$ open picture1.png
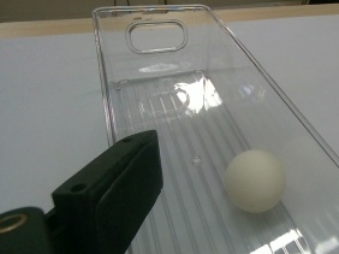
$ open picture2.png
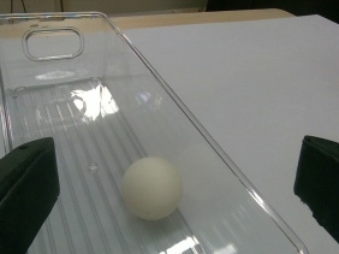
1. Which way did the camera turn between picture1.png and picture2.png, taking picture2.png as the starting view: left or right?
left
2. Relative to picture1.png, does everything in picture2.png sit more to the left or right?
left
